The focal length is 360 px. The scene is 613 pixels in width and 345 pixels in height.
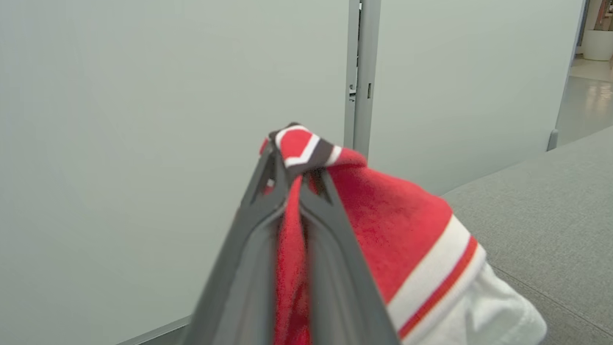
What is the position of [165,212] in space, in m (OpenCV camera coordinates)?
(-0.243, 0.068, 0.618)

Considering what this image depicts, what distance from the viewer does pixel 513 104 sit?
46.10 inches

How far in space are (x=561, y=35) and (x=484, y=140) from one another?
48.1 cm

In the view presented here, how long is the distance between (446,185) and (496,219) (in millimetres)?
557

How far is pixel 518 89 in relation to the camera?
1.161 m

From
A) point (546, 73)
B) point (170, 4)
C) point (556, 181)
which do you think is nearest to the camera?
point (170, 4)

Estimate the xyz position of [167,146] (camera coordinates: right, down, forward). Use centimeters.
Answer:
(-22.6, -4.4, 57.7)

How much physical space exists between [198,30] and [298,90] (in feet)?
0.743

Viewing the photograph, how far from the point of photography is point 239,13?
0.561 meters

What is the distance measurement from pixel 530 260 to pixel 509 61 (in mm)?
800

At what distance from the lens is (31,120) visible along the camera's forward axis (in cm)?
44.9

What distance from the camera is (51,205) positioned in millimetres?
506

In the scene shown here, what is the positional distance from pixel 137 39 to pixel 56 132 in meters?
0.173

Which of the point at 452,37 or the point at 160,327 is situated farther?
the point at 452,37

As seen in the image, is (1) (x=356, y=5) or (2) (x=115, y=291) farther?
(1) (x=356, y=5)

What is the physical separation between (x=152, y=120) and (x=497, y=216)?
55.1 cm

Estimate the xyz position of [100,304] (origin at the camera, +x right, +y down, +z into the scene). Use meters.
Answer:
(-0.349, 0.226, 0.610)

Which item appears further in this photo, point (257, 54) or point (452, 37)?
point (452, 37)

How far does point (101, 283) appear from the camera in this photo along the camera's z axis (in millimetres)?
597

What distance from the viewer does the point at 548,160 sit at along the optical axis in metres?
0.774

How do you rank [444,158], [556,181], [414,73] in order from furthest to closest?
[444,158]
[414,73]
[556,181]

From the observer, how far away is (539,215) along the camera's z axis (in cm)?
56.4

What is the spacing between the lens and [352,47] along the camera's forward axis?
72.7cm
